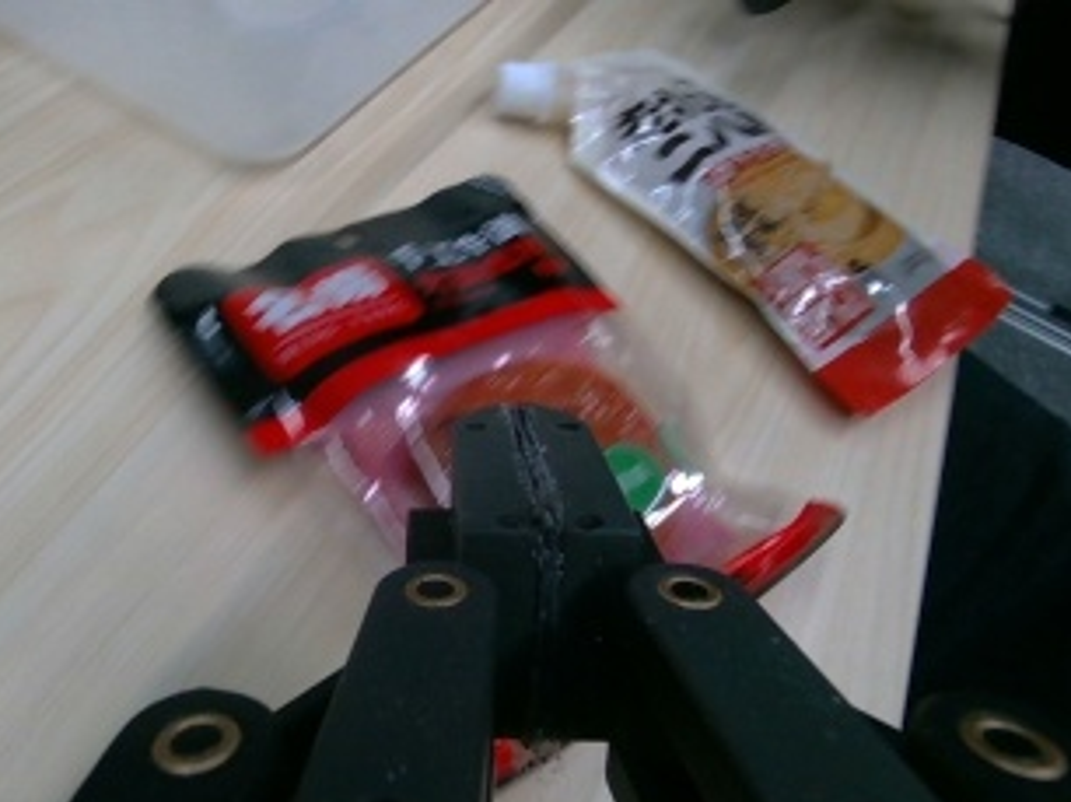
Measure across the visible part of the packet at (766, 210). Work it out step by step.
Actual span ≈ 15.8 cm
Endpoints: (591, 60), (942, 361)
Span in the image = √((942 − 591)² + (361 − 60)²) = 462 px
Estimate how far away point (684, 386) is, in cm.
21.7
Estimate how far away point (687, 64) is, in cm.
30.5
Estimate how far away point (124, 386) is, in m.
0.19
